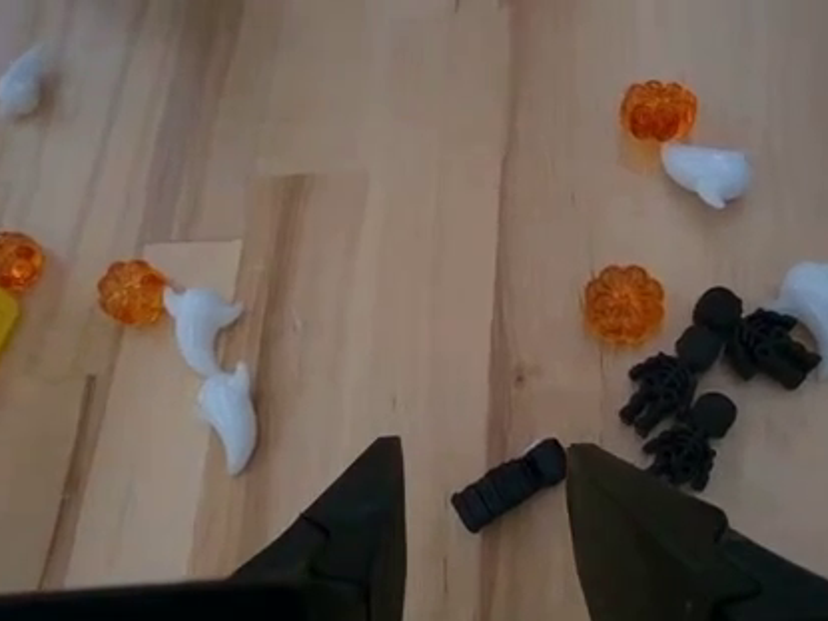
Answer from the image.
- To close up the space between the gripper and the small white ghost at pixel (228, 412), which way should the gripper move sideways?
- Left.
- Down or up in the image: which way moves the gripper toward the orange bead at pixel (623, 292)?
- Up.
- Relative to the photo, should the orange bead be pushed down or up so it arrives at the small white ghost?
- Down.
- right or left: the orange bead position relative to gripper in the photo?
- Right.
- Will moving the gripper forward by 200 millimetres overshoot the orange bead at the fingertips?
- Yes.
